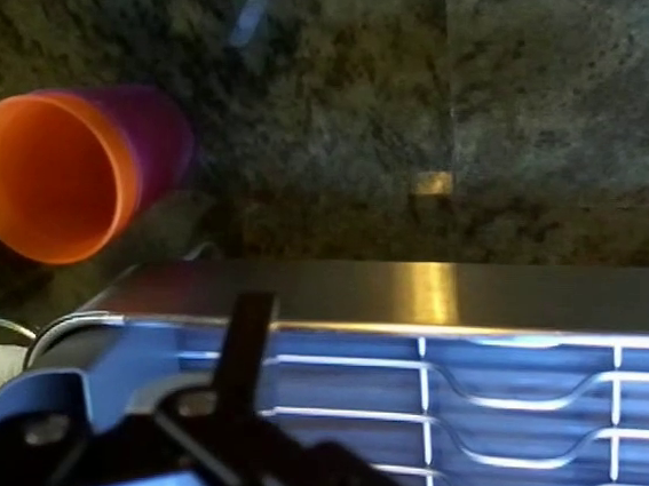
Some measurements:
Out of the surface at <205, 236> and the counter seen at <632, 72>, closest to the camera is the counter seen at <632, 72>.
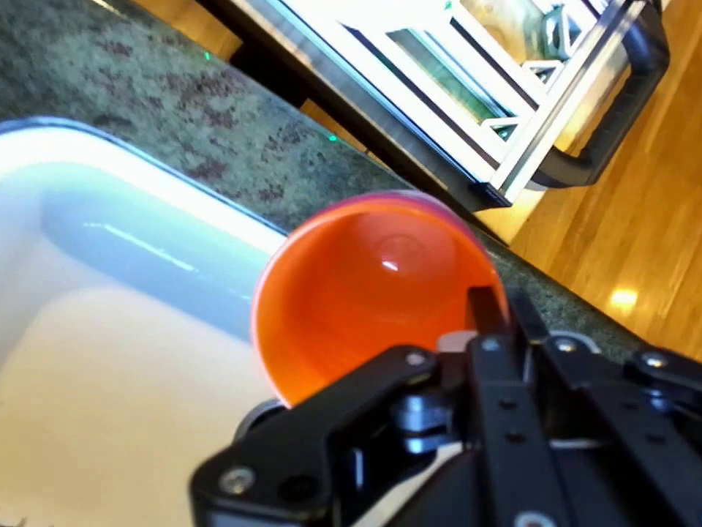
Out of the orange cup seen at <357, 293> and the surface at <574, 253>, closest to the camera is the orange cup seen at <357, 293>.
